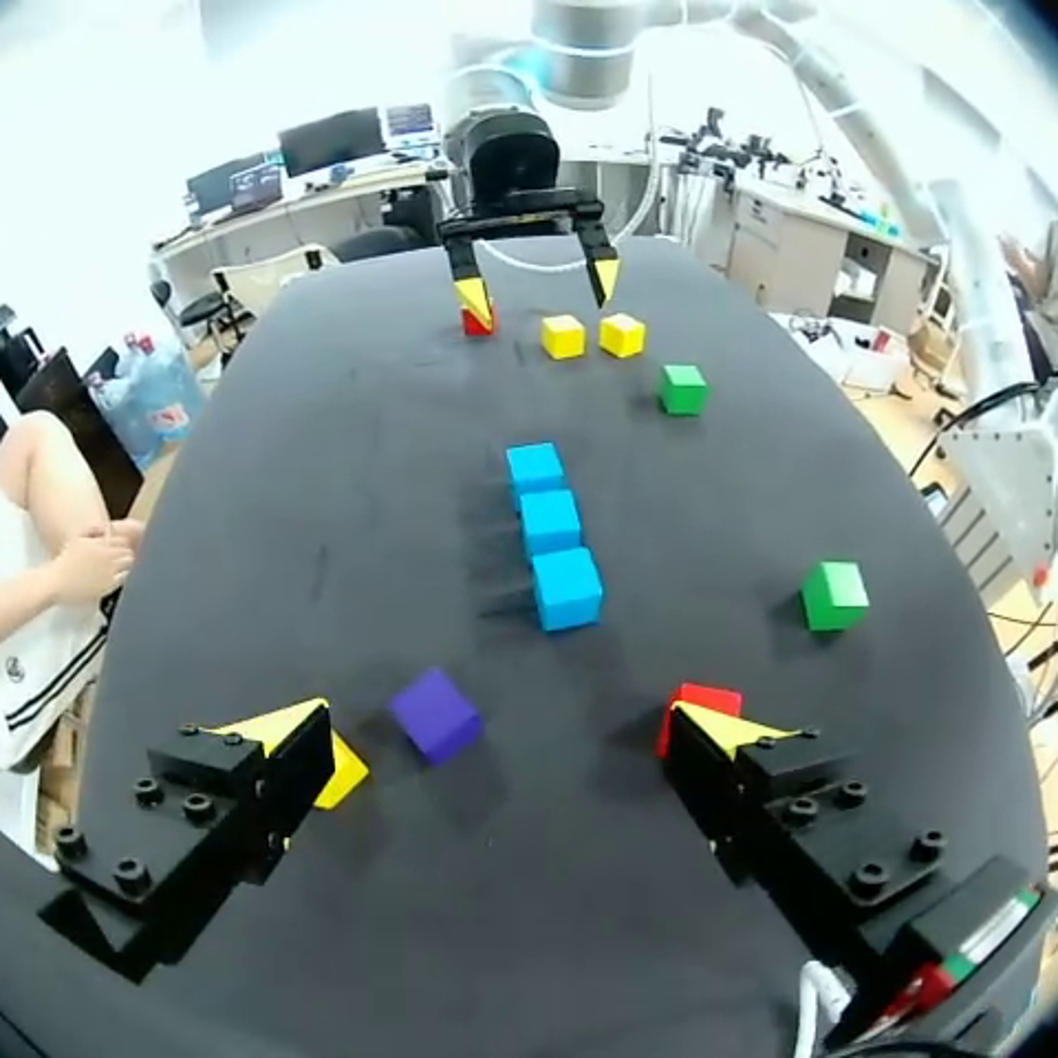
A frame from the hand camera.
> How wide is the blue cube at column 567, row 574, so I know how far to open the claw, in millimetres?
roughly 32 millimetres
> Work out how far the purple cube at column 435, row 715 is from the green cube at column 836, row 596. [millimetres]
roughly 224 millimetres
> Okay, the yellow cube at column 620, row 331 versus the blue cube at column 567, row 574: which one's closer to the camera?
the blue cube
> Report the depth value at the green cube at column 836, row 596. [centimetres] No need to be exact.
roughly 21 centimetres
